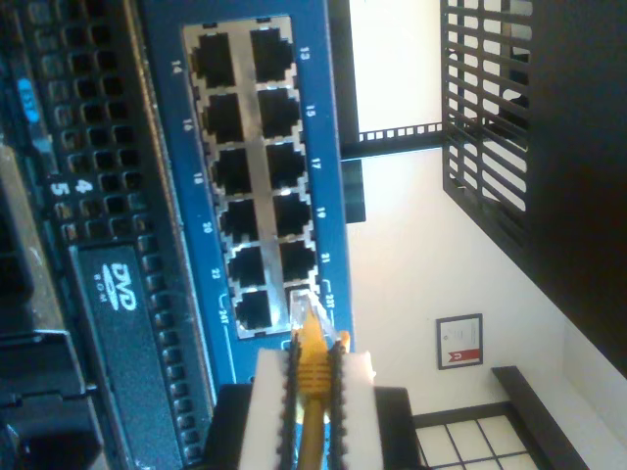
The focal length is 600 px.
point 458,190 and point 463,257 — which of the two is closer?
point 458,190

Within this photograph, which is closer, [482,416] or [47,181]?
[47,181]

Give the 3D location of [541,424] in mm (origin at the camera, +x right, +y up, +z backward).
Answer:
(1143, -995, -3120)

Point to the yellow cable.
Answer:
(311, 377)

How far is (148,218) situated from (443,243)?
9.699 feet

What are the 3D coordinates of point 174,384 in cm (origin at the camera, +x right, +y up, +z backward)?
(-4.0, -4.2, -16.6)

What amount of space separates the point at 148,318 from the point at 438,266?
2998 mm

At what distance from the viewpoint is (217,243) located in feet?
0.53

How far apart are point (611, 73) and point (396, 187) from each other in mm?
2598

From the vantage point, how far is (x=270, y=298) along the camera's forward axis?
17.2 centimetres

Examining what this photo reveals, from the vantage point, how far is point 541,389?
343.5 centimetres

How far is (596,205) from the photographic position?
324 mm

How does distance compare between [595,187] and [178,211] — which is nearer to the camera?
[178,211]

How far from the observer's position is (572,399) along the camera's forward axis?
334.8cm

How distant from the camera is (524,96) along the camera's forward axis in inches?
15.74

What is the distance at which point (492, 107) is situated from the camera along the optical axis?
45.8 cm

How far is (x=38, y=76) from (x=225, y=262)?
2.56 inches

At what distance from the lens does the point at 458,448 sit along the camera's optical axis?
318.1 cm
